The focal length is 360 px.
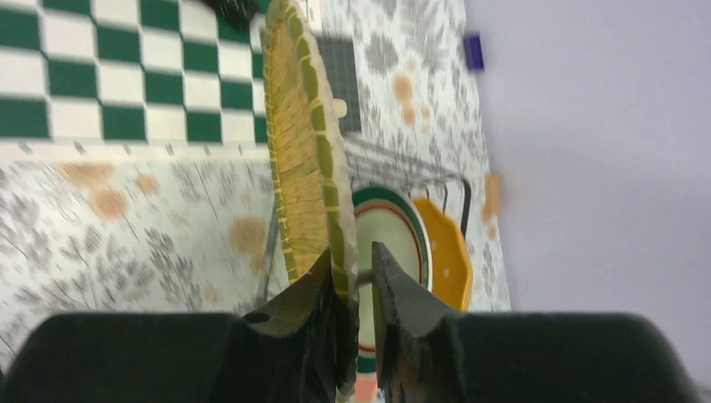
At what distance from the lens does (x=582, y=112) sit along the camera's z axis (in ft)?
1.75

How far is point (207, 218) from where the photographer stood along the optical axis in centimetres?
40.0

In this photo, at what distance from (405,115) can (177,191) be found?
34.0 cm

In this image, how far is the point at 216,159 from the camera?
40.2 cm

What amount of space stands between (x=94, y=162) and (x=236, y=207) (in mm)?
142

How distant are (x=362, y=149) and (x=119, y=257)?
1.043 feet

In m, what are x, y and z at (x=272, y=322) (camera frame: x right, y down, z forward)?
(-0.017, 0.023, 0.070)

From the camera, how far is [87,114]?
0.33m

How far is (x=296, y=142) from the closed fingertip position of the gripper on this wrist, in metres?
0.09

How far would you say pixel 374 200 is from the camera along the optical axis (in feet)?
1.33

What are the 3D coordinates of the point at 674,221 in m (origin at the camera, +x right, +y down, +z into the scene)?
(0.426, 0.021, 0.484)

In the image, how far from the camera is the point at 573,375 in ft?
0.10

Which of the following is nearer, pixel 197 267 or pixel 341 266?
pixel 341 266

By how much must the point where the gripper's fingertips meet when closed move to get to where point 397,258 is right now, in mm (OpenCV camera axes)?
(40, 35, 221)

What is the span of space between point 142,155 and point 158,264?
11.3 centimetres

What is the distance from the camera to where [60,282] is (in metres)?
0.33

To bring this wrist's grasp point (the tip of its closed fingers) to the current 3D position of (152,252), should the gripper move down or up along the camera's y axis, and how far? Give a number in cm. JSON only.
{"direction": "down", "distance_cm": 3.0}

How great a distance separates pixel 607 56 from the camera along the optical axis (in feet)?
1.60

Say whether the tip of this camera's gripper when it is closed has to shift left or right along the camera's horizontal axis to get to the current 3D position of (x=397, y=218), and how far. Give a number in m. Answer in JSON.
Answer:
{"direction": "right", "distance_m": 0.041}

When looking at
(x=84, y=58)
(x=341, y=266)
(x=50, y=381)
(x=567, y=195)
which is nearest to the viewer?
(x=50, y=381)

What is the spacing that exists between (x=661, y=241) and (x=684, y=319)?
0.12 m

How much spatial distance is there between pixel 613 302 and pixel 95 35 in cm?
77.4

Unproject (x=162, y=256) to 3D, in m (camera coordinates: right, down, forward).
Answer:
(-0.205, 0.053, 0.376)

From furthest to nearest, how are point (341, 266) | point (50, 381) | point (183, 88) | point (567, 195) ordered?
point (567, 195) → point (183, 88) → point (341, 266) → point (50, 381)

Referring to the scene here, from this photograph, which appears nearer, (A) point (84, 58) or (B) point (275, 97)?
(B) point (275, 97)

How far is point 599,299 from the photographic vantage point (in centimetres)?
60.2

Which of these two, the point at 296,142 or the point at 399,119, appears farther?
the point at 399,119
